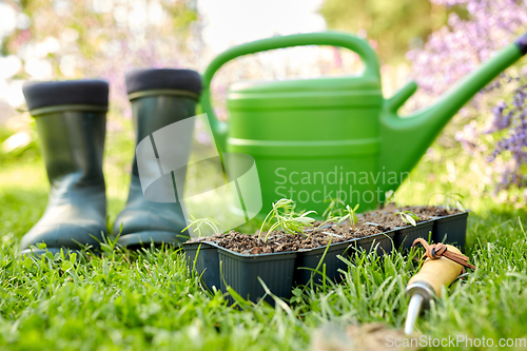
From the camera's point of view, is the small sprout seen at 286,218 more than 300 mm away? Answer in JSON.
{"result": true}
Could you estimate how far the metal tool shaft is from the camera (millimeters)? Answer in JSON.
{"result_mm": 564}
If I'm looking through this camera, how far away is the dark green wellington boot seen at 150,118 (millimeters)? Answer in JSON.
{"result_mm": 870}
Would you say the point at 143,83 sits under 1000 mm away from the camera? Answer in JSON.
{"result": true}
how far the small sprout seen at 286,218 from the dark green wellington boot seen at 150,118
Use millimeters. Answer in JSON.
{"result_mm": 311}
is the point at 415,228 more distant from the lens than the point at 397,149
Answer in JSON.
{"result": false}
